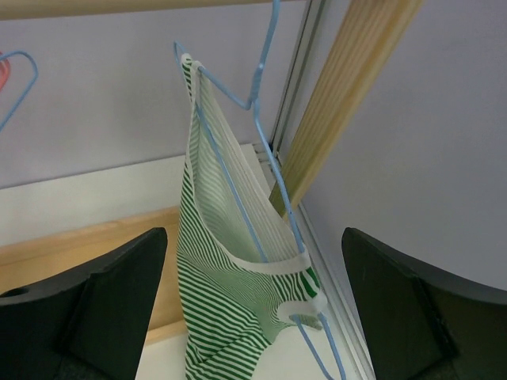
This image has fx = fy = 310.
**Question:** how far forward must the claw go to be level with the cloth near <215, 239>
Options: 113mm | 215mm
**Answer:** 113mm

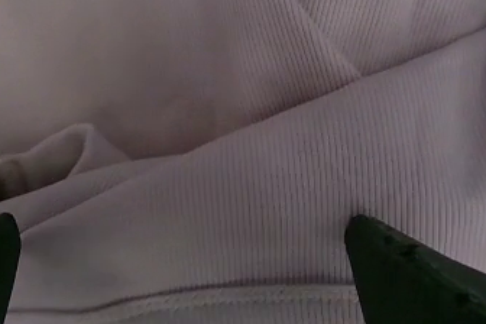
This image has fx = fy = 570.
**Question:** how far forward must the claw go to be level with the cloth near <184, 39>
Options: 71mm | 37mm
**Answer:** 71mm

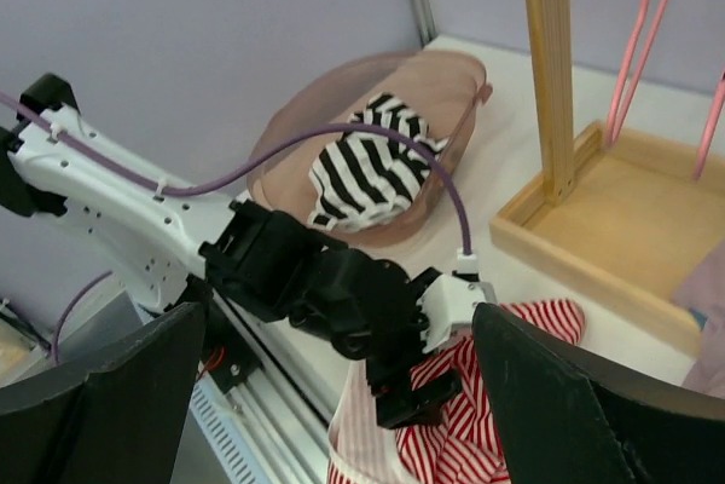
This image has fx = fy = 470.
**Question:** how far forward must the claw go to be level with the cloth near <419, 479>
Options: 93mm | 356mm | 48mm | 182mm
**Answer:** 48mm

